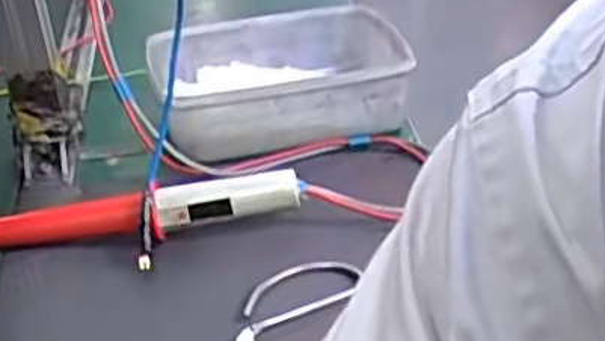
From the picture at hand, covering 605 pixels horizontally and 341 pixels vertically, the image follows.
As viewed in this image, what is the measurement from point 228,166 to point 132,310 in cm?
17.8

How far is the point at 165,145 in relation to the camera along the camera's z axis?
2.191 ft

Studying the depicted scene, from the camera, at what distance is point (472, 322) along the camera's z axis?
21.0 centimetres

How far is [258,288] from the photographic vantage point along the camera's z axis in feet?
1.98

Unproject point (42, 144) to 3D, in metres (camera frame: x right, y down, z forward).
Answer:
(-0.219, -0.022, 0.751)

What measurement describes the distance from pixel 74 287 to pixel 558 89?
0.47m

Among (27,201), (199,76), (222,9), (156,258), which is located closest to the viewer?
(156,258)

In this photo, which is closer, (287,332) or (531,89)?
(531,89)

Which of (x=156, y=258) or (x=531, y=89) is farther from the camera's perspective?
(x=156, y=258)

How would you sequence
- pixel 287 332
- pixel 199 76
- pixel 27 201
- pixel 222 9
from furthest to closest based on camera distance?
pixel 222 9
pixel 199 76
pixel 27 201
pixel 287 332

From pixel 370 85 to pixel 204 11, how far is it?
2.256 ft

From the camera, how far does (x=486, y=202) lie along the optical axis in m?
0.21

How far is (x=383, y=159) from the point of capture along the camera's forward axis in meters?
0.75

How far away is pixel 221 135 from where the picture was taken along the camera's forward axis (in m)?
0.75

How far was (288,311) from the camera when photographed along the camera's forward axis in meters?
0.58

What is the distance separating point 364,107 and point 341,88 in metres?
0.03

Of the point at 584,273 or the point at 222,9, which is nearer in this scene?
the point at 584,273

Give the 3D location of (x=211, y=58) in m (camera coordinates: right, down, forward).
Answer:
(-0.086, -0.106, 0.850)

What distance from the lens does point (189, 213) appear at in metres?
0.65

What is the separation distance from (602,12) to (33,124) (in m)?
0.60

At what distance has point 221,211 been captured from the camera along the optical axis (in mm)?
654

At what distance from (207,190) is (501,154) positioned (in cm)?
45.0

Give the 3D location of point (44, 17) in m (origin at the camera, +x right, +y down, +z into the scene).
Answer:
(-0.271, -0.161, 0.940)
